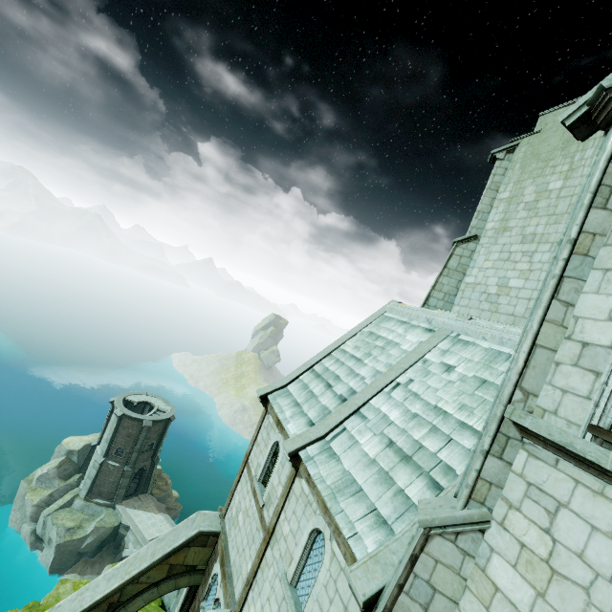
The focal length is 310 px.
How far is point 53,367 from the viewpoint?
76188 millimetres

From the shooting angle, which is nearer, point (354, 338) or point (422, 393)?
point (422, 393)

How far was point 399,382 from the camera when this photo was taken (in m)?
9.84

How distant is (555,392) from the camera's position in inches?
167

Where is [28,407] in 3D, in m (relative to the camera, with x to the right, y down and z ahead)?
(-57.28, 21.00, 63.09)

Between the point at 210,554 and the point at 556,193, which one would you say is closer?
the point at 556,193

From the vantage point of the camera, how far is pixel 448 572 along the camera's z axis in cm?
450

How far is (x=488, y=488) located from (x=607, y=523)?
1292 mm

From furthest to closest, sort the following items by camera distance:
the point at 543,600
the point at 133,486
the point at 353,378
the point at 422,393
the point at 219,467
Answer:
the point at 219,467
the point at 133,486
the point at 353,378
the point at 422,393
the point at 543,600

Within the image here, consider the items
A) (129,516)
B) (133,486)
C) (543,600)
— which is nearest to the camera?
(543,600)

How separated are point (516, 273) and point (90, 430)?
78595 mm

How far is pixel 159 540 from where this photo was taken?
41.0 ft

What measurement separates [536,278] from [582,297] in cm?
773

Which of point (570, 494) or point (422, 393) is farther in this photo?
point (422, 393)

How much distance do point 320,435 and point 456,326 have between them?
5.89m

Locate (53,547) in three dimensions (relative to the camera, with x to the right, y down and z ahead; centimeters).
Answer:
(-2535, 2420, 3067)

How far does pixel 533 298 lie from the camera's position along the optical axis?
10648 millimetres

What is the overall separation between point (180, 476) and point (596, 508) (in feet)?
231

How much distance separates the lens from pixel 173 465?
60.8 m

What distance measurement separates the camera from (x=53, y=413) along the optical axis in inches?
2477

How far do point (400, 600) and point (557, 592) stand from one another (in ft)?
7.12

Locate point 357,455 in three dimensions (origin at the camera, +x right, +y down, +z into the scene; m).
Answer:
(1.38, 4.03, 8.25)

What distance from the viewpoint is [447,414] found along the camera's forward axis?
794 cm
